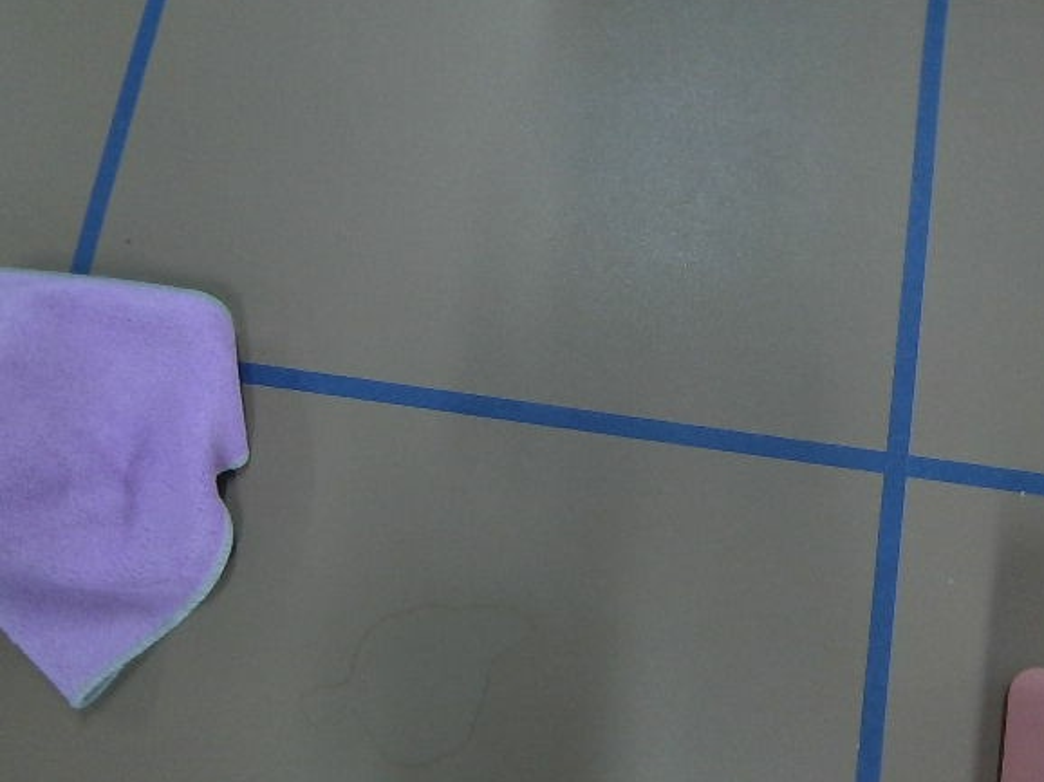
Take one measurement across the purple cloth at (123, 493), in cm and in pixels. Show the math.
Physical span ≈ 16.9 cm
Endpoints: (123, 282), (123, 665)
Span in the image = 665 − 282 = 383 px
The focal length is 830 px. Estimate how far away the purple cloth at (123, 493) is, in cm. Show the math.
Distance = focal length × physical span ÷ span in the image = 830 × 16.9 ÷ 383 = 36.6 cm
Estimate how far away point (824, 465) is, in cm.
38.0
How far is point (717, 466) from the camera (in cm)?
38.2
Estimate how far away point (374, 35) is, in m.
0.425
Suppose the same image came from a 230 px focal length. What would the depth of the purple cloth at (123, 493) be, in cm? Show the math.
Distance = focal length × physical span ÷ span in the image = 230 × 16.9 ÷ 383 = 10.1 cm
